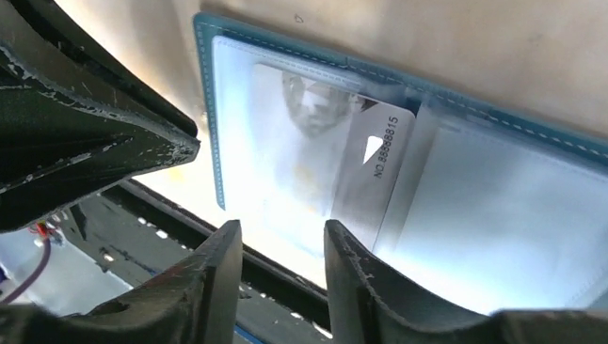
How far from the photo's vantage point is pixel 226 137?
17.4cm

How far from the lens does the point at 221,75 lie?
154mm

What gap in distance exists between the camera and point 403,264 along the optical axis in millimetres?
158

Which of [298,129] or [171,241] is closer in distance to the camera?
[298,129]

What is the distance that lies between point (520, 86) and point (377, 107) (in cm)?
3.9

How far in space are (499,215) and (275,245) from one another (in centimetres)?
11.5

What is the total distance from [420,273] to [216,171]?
103mm

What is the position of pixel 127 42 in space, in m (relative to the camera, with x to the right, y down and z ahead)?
(-0.078, -0.057, 0.177)

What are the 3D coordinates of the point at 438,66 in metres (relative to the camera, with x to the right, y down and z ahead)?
(0.037, -0.029, 0.112)

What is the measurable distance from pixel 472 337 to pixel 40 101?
0.118 metres

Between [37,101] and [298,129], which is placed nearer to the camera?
[37,101]

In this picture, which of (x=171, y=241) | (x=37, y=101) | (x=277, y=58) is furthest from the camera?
(x=171, y=241)

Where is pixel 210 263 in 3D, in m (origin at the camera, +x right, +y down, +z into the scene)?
(-0.023, 0.022, 0.098)

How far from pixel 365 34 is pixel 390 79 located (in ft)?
0.049

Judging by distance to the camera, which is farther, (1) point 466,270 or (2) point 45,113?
(1) point 466,270

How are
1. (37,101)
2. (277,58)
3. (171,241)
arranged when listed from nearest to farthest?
(37,101)
(277,58)
(171,241)

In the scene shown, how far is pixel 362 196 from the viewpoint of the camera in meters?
0.151

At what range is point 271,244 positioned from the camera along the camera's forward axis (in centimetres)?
21.0

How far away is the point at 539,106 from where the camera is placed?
0.105 m

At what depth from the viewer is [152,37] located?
0.547 feet

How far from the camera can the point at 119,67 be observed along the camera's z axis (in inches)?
5.32

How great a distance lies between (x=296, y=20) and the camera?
0.127 m

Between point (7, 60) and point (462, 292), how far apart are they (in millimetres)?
153
